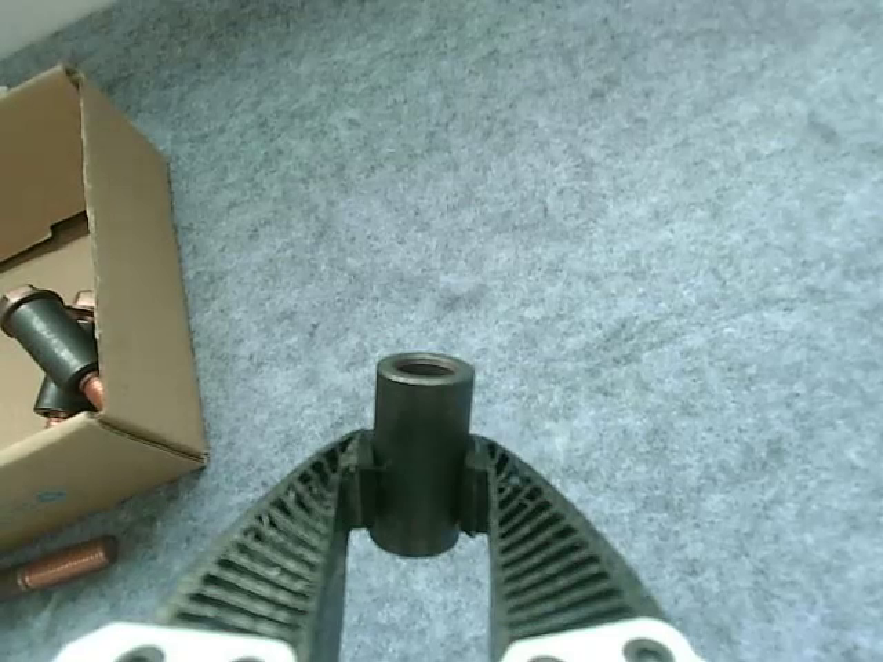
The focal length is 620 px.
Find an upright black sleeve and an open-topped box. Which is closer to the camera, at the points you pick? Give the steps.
Upright black sleeve: pixel (421, 429), depth ≈ 11.2 cm
Open-topped box: pixel (126, 276), depth ≈ 20.5 cm
Depths: 11.2 < 20.5
Closer: upright black sleeve
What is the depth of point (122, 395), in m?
0.178
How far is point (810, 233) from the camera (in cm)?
18.4
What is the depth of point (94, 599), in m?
0.199
